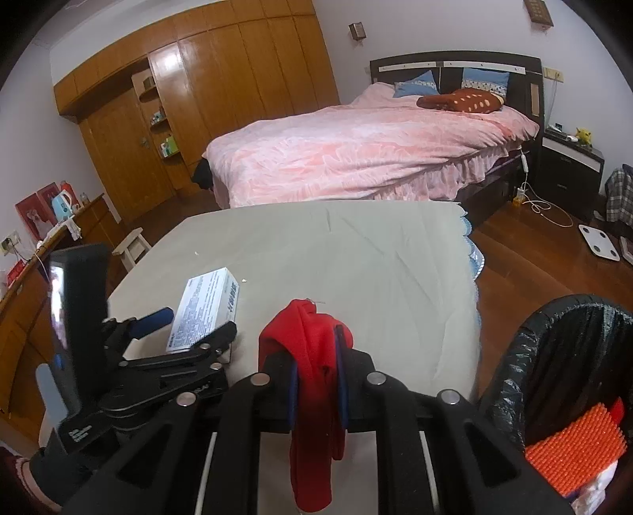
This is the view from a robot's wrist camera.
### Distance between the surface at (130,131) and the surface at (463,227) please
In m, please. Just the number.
3.86

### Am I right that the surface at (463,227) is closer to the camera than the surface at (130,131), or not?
yes

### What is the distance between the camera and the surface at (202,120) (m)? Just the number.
2.28

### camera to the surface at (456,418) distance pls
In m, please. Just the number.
0.05

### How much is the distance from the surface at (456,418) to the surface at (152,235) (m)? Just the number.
2.70

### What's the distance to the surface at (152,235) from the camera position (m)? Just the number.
2.08

